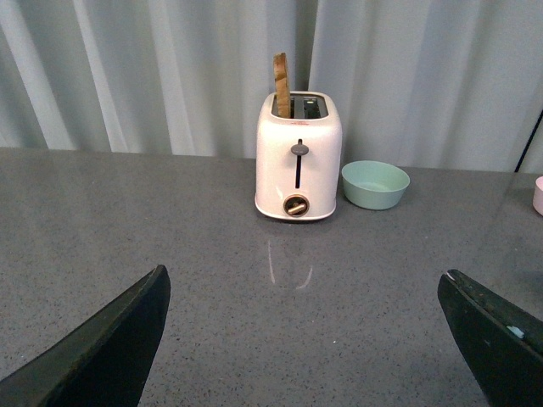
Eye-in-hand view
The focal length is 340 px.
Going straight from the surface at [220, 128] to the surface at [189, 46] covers 7 in.
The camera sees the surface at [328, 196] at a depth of 21 in.
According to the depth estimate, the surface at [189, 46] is 25 in from the camera.
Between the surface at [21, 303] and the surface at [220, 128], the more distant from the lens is the surface at [220, 128].
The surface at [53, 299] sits 16 in from the camera.
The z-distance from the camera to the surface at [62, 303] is 16 in.
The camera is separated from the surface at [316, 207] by 21 in.
